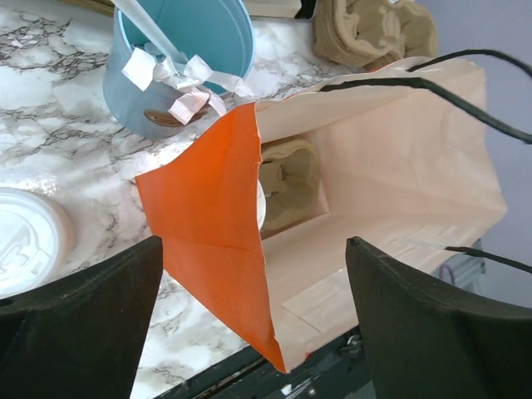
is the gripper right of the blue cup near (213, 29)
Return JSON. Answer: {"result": true}
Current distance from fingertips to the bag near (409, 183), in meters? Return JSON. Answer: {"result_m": 0.208}
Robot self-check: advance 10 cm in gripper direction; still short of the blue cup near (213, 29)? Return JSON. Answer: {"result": true}
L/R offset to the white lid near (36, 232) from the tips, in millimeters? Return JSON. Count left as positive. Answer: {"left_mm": 193}
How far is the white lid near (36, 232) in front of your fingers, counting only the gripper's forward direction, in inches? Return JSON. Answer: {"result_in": 3.0}
